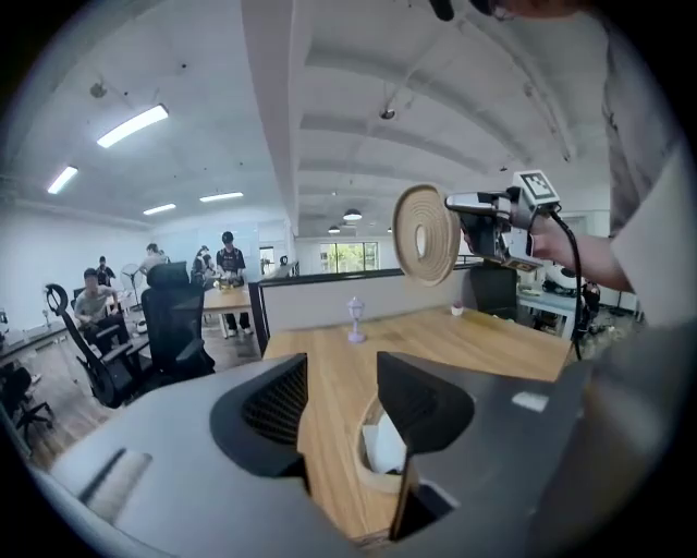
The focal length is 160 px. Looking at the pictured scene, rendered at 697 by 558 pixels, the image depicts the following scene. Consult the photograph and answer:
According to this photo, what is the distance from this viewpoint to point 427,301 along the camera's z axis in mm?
1034

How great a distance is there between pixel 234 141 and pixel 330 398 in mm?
4410

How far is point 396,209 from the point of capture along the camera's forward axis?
344mm

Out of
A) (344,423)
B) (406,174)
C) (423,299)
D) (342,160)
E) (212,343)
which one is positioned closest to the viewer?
(344,423)

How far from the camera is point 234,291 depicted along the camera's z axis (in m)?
1.795

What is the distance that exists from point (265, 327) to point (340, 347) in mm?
430

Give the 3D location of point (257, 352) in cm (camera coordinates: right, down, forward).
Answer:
(-110.6, 98.0, 185.0)

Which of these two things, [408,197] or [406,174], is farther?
[406,174]

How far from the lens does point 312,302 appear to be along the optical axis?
83.8 cm

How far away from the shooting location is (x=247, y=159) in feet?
10.563

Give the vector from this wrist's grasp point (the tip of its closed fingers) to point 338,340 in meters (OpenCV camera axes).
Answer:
(-0.034, 0.235, 0.593)

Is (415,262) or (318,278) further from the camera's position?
(318,278)

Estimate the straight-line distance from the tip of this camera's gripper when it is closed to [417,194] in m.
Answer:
0.320

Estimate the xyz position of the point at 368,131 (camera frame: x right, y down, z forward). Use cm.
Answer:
(52.0, -306.7, 278.8)

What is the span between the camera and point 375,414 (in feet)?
0.890

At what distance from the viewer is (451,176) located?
4418mm

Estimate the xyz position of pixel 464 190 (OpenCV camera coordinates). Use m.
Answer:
(4.376, -3.130, 4.781)

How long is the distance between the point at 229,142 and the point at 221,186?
2.054 m

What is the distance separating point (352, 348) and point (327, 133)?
4003 mm

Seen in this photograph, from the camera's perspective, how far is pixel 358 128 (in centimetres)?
271.9

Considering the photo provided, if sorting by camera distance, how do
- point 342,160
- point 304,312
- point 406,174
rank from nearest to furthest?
point 304,312, point 342,160, point 406,174

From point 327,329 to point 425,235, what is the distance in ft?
2.180

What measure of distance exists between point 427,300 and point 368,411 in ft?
3.030

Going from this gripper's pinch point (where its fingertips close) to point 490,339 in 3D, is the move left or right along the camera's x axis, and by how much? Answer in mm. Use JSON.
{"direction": "right", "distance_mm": 629}

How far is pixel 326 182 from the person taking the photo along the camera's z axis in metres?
4.977

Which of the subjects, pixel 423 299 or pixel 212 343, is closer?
pixel 423 299

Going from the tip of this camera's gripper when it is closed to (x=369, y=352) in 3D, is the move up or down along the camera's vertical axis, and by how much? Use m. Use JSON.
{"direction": "down", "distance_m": 0.245}
